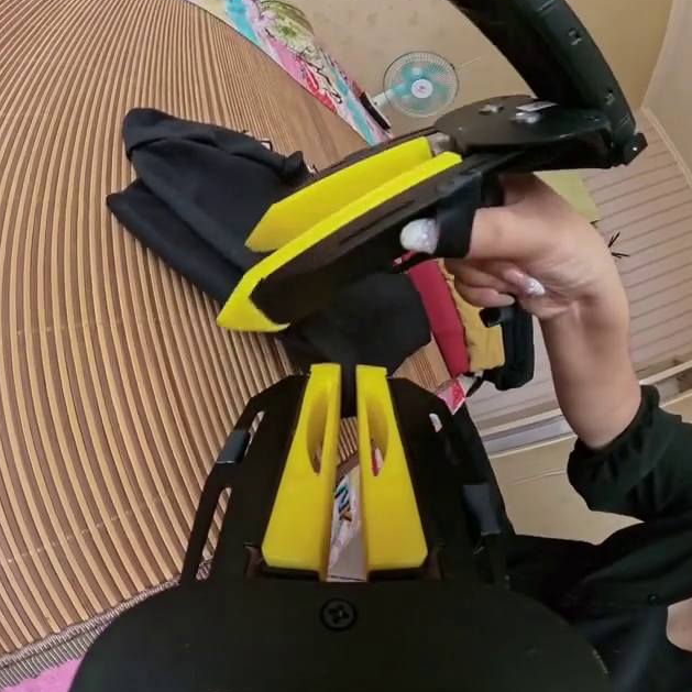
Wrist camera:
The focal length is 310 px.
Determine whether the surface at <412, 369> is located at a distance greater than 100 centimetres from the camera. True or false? False.
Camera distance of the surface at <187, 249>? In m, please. 0.225 metres.
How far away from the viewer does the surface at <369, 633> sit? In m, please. 0.039 metres.
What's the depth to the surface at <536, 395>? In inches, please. 94.2 inches.
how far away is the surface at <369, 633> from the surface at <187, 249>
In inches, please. 10.3 inches.
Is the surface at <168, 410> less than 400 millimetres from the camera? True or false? True.
